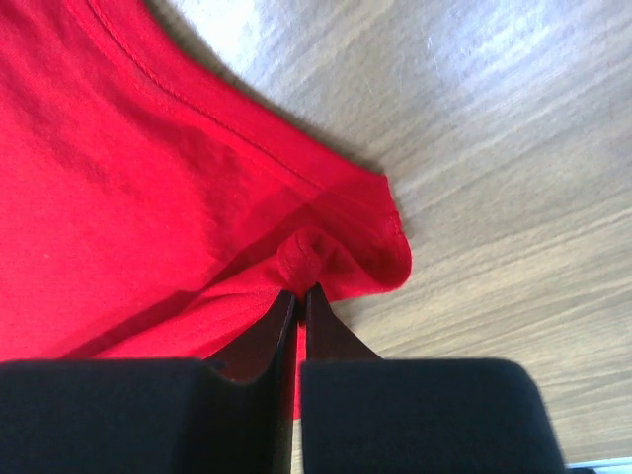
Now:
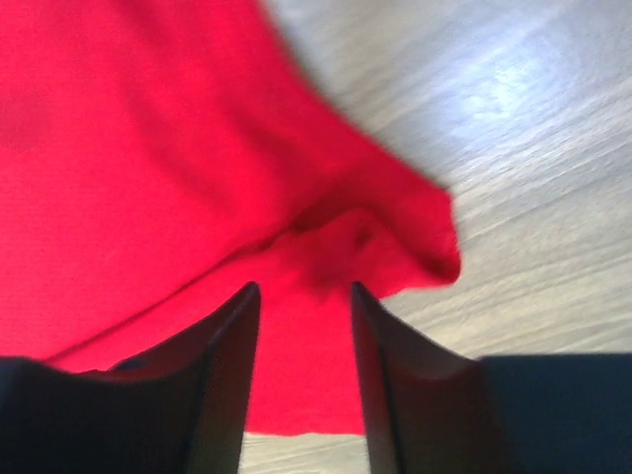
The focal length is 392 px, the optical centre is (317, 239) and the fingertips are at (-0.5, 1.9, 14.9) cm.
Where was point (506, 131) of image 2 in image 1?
[441, 80]
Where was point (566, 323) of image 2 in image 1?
[541, 296]
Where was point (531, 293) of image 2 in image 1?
[498, 267]
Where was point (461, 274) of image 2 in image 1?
[415, 252]
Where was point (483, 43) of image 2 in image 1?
out of view
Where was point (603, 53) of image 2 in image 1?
out of view
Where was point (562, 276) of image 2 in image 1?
[531, 247]
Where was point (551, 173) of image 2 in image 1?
[503, 129]
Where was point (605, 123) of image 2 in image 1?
[563, 62]
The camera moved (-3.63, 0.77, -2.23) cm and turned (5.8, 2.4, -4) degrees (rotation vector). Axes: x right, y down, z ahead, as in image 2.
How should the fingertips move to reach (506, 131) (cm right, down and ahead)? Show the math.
In image 1: (441, 80)
Lens distortion: small
Corrected for the turn = (441, 80) rotated by (-5.8, -2.4, 4) degrees = (428, 134)
Parallax in x = 428 − 506 = -78 px
Pixels from centre = 428 − 317 = 111 px
Depth = (focal length × move right − pixels from centre × move ahead) / parallax = (392 × (-3.63) − 111 × (-2.23)) / (-78) = (-1422.96 − (-247.53)) / (-78) = -1175.43 / (-78) = 15.1 cm
Right of the camera = (x − centre x) × depth / focal length = (506 − 317) × 15.1 / 392 = 7.3 cm
Down from the camera = (y − centre y) × depth / focal length = (131 − 239) × 15.1 / 392 = -4.2 cm
From the fingertips = (right, down, depth) − fingertips = (7.3, -4.2, 15.1) − (-0.5, 1.9, 14.9) = (7.8, -6.1, 0.2) cm
Between the fingers? no
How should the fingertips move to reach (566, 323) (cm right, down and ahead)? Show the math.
In image 1: (541, 296)
Lens distortion: small
Corrected for the turn = (541, 296) rotated by (-5.8, -2.4, 4) degrees = (518, 351)
Parallax in x = 518 − 566 = -48 px
Pixels from centre = 518 − 317 = 201 px
Depth = (focal length × move right − pixels from centre × move ahead) / parallax = (392 × (-3.63) − 201 × (-2.23)) / (-48) = (-1422.96 − (-448.23)) / (-48) = -974.73 / (-48) = 20.3 cm
Right of the camera ≈ 13.1 cm
Down from the camera ≈ 4.4 cm
From the fingertips = (right, down, depth) − fingertips = (13.1, 4.4, 20.3) − (-0.5, 1.9, 14.9) = (13.6, 2.5, 5.4) cm
Between the fingers? no
